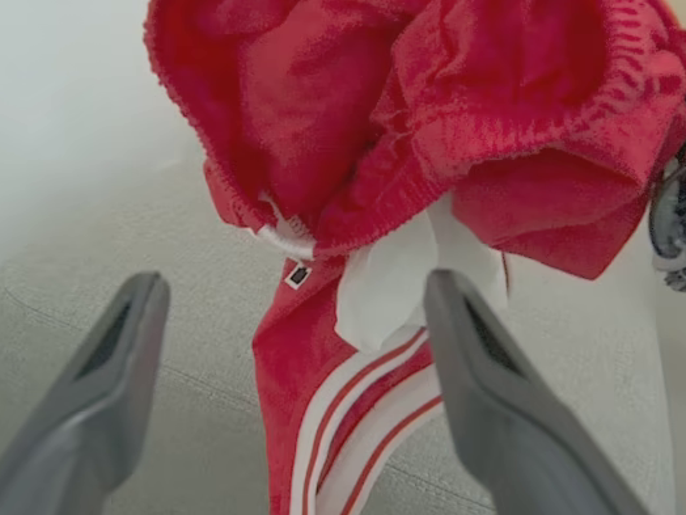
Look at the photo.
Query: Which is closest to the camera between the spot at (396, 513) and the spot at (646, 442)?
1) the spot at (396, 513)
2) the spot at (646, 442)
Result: 1) the spot at (396, 513)
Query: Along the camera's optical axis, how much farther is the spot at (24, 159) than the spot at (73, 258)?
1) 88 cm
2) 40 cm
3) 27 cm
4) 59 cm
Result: 3) 27 cm
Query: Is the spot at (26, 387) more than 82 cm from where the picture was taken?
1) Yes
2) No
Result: 2) No
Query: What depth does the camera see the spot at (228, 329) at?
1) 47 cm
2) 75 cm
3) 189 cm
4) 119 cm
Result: 1) 47 cm
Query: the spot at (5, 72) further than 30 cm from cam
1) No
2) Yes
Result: 2) Yes
